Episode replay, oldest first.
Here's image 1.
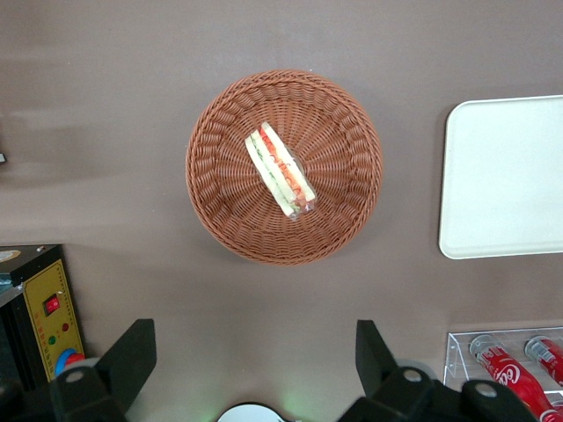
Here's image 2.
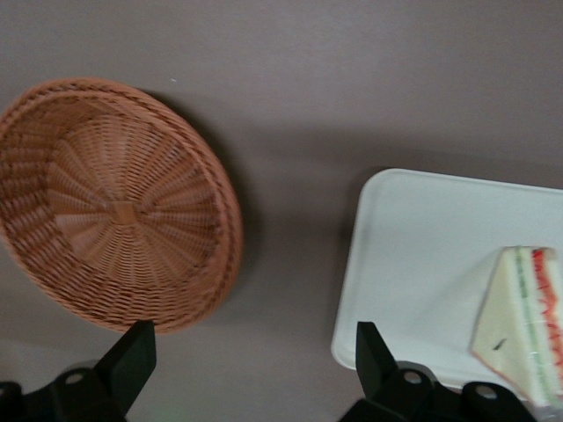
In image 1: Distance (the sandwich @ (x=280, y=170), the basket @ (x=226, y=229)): 5.7 inches
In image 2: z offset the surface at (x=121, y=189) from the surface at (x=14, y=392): 12.0 inches
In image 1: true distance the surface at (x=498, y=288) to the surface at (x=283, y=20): 23.3 inches
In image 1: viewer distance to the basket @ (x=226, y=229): 21.5 inches
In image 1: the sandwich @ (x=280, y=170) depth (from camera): 18.5 inches
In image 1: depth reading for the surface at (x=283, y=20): 19.7 inches
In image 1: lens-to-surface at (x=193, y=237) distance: 23.3 inches
